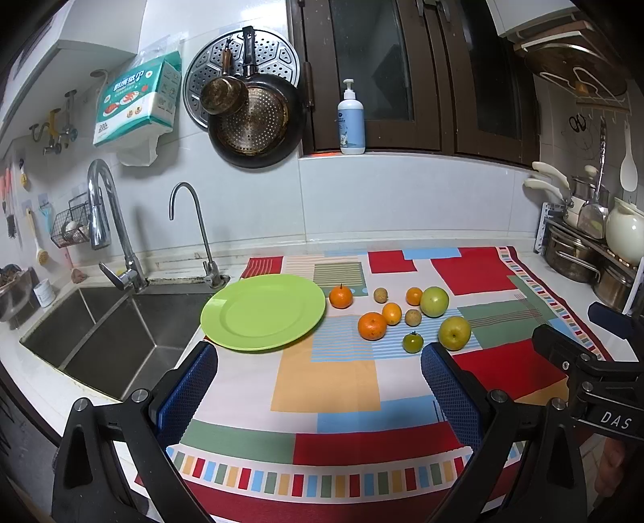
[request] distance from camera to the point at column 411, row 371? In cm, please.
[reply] Roughly 28.7 centimetres.
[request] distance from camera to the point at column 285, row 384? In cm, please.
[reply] Roughly 28.8 centimetres.
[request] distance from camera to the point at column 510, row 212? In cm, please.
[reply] Roughly 53.9 centimetres.
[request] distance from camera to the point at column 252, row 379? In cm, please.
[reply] Roughly 29.5 centimetres.
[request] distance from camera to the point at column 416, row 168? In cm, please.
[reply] Roughly 51.3 centimetres.
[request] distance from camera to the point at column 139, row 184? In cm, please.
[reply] Roughly 54.0 centimetres.
